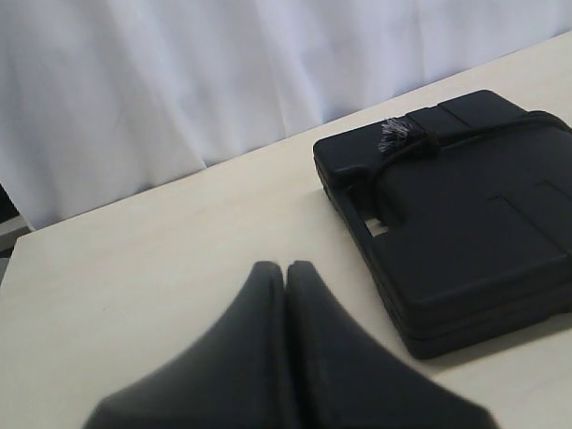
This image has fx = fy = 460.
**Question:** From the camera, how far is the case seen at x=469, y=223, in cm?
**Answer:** 34.8 centimetres

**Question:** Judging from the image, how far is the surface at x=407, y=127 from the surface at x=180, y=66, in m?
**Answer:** 0.329 metres

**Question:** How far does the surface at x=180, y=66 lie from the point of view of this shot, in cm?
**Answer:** 61.2 centimetres

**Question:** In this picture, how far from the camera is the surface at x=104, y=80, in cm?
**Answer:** 58.3 centimetres

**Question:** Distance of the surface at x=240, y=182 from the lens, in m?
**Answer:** 0.628 metres

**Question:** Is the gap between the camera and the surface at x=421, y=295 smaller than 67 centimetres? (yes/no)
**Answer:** yes

